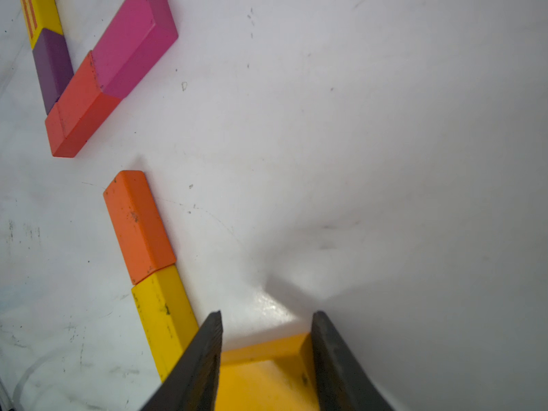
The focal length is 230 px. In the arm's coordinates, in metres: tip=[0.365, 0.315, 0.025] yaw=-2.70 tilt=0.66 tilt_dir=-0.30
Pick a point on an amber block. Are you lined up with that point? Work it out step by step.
Amber block: at (264, 377)
Going straight down, the gripper lands at: (279, 314)
Offset right in the image ≈ 0.001 m
Offset up in the image ≈ -0.017 m
Image right, in the arm's axes = (cos(yaw), sin(yaw)) = (cos(-2.70), sin(-2.70)) = (-0.904, -0.427)
Image up, in the arm's axes = (-sin(yaw), cos(yaw)) = (0.427, -0.904)
Move = offset right × image right + offset up × image up = 0.001 × (-0.904, -0.427) + (-0.017) × (0.427, -0.904) = (-0.008, 0.015) m
Goal = tip + move = (0.365, 0.315) + (-0.008, 0.015) = (0.357, 0.330) m
Distance to move = √((-0.008)² + 0.015²) = 0.017 m
Lined up (within 0.02 m)? 0.017 < 0.02, so yes
